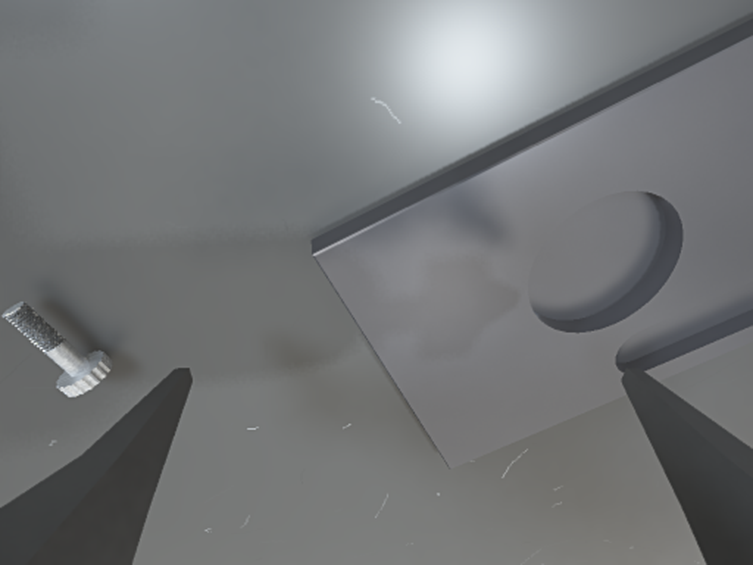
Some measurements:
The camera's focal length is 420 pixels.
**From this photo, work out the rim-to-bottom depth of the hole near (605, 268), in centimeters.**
0.7

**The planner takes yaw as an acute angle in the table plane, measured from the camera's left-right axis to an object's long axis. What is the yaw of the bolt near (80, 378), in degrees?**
69

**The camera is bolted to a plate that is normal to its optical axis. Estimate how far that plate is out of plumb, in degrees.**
57

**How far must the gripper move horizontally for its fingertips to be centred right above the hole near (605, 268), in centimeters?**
6.9

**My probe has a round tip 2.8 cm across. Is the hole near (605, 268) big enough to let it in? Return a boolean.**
True

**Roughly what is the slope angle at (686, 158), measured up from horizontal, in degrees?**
0

